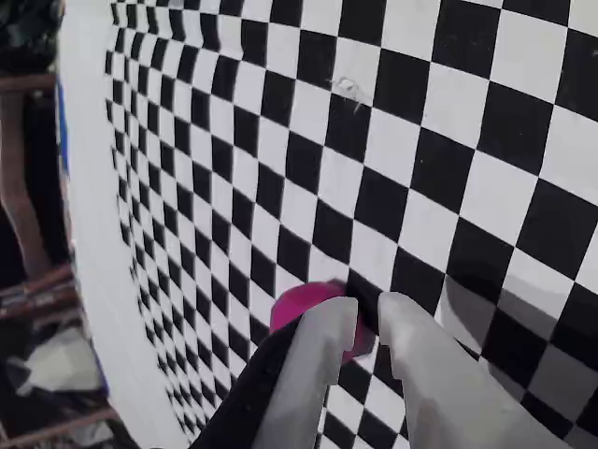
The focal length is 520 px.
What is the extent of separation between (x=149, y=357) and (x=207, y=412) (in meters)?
0.12

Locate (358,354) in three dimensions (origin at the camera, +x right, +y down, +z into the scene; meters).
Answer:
(0.008, 0.050, 0.187)

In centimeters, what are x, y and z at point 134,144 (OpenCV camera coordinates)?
(-14.1, -5.3, 33.1)

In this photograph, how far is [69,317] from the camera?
52.83 inches

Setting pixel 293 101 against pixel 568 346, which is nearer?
pixel 568 346

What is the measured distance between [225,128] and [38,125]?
805 mm

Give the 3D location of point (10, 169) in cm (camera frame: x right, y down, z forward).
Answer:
(-55.1, -8.6, 69.4)

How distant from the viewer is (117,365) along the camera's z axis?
22.77 inches

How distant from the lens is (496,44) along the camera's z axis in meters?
0.12

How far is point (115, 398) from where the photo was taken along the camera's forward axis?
0.68 meters

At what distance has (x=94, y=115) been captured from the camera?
0.40m

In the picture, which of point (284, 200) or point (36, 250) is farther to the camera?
point (36, 250)

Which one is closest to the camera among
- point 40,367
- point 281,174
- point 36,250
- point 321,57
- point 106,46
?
point 321,57

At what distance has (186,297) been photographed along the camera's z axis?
31.9 cm

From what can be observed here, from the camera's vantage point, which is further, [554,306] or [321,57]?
[321,57]

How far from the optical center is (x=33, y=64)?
31.50 inches

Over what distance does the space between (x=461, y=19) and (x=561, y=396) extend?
4.38 inches

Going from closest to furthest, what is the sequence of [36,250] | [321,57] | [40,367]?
[321,57]
[36,250]
[40,367]

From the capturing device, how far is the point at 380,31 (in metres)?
0.15

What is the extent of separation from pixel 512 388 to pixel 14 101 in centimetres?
84.3

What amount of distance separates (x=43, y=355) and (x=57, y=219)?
594 millimetres

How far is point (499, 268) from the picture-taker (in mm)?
138

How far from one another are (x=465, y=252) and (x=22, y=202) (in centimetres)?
79.8
